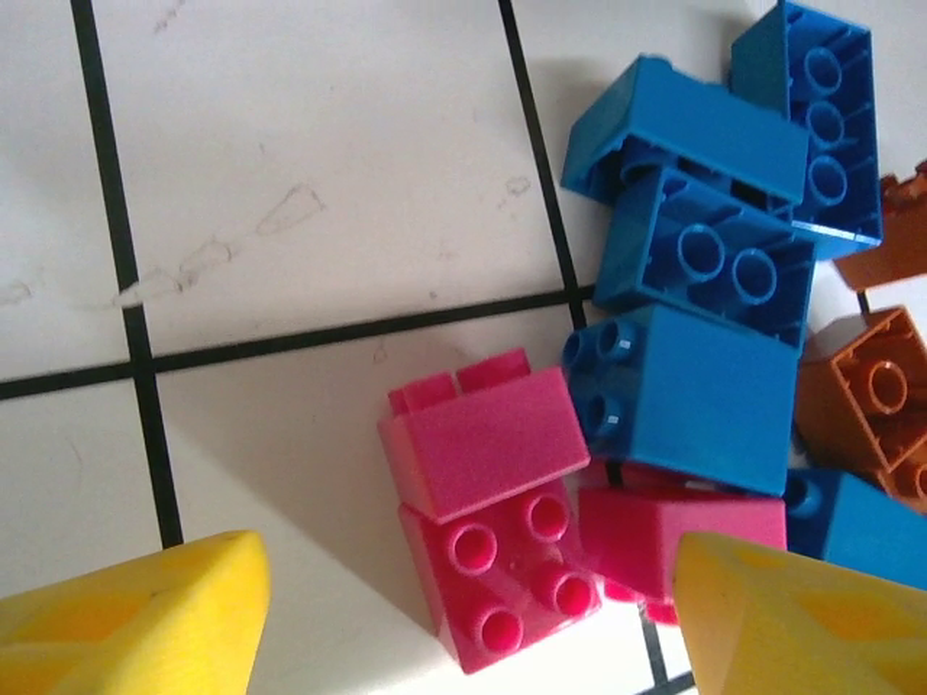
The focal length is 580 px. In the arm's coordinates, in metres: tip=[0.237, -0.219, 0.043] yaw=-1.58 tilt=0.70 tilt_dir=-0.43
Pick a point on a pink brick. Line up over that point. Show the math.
Pink brick: at (471, 449)
Where the gripper would land: (445, 546)
Gap right in the picture: about 0.002 m
Gap up in the picture: about 0.018 m
Picture right, in the arm's axes = (cos(yaw), sin(yaw)) = (cos(-1.58), sin(-1.58)) = (-0.009, -1.000)
Picture up, in the arm's axes = (-sin(yaw), cos(yaw)) = (1.000, -0.009)
Move = gap right * picture right + gap up * picture up = 0.002 * (-0.009, -1.000) + 0.018 * (1.000, -0.009) = (0.018, -0.002) m
New position = tip + move = (0.237, -0.219) + (0.018, -0.002) = (0.255, -0.221) m
Length of the move = sqrt(0.018^2 + (-0.002)^2) = 0.018 m
Already lined up (within 0.02 m)? 0.018 < 0.02, so yes
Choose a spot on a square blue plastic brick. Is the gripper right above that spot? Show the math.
Square blue plastic brick: at (687, 246)
Where the gripper would land: (445, 546)
Gap right in the picture: about 0.059 m
Gap up in the picture: about 0.066 m
Picture right, in the arm's axes = (cos(yaw), sin(yaw)) = (cos(-1.58), sin(-1.58)) = (-0.009, -1.000)
Picture up, in the arm's axes = (-sin(yaw), cos(yaw)) = (1.000, -0.009)
Move = gap right * picture right + gap up * picture up = 0.059 * (-0.009, -1.000) + 0.066 * (1.000, -0.009) = (0.065, -0.060) m
New position = tip + move = (0.237, -0.219) + (0.065, -0.060) = (0.302, -0.279) m
Length of the move = sqrt(0.065^2 + (-0.060)^2) = 0.088 m
Lined up (within 0.02 m)? 0.088 >= 0.02, so no
